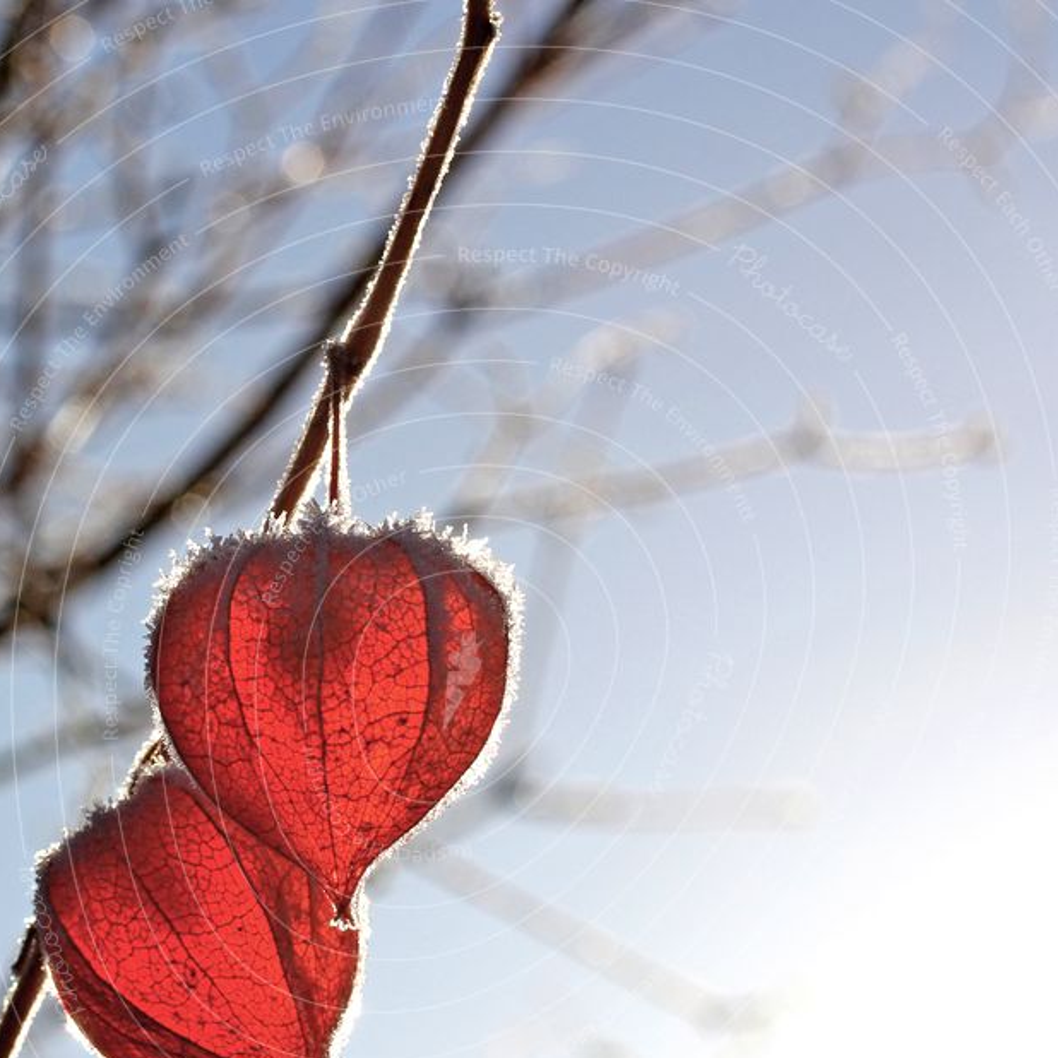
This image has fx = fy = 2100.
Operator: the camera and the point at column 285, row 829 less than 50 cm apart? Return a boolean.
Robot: True
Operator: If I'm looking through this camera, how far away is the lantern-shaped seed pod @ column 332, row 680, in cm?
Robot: 26.2 cm
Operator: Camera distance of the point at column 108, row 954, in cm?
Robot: 26.5 cm
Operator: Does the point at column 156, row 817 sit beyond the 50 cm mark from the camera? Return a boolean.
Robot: False
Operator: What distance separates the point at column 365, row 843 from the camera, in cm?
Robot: 26.8 cm
